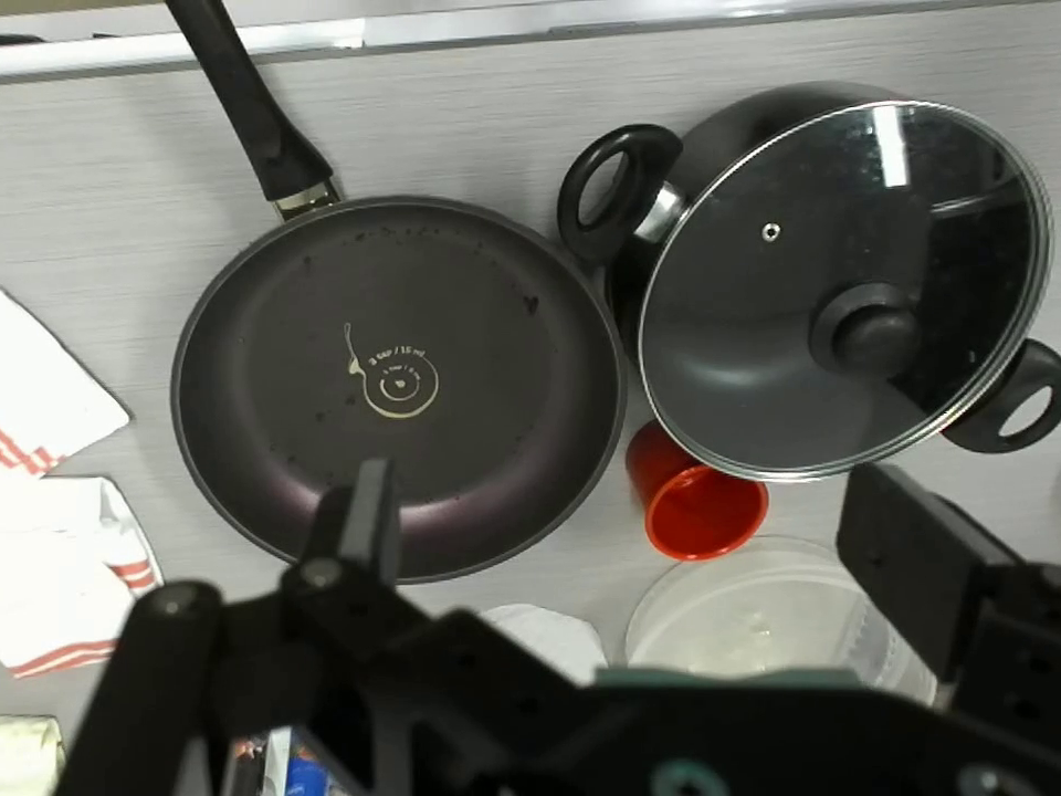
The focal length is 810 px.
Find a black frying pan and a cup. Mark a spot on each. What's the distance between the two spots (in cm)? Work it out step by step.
Black frying pan: at (399, 335), depth ≈ 60.1 cm
Cup: at (708, 506), depth ≈ 65.9 cm
Gap in the image plane ≈ 28.1 cm
Depth gap = 65.9 − 60.1 = 5.8 cm
Straight-line distance = √(gap in the image plane² + depth gap²) = √(28.1² + 5.8²) = 28.7 cm
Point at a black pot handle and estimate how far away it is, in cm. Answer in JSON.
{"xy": [1037, 372], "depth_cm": 53.7}
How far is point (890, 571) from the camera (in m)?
0.144
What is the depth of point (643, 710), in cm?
8.4
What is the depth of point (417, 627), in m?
0.098
